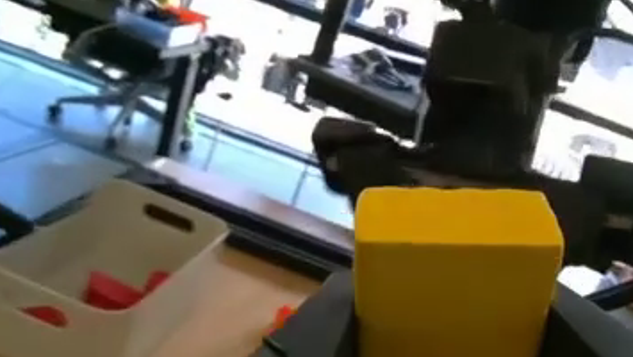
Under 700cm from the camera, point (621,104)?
yes
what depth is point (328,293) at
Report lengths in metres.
0.09m
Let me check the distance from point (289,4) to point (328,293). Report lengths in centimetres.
342cm
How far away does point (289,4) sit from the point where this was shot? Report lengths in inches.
132in
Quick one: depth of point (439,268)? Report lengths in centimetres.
8cm
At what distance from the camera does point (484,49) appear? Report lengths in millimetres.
280mm
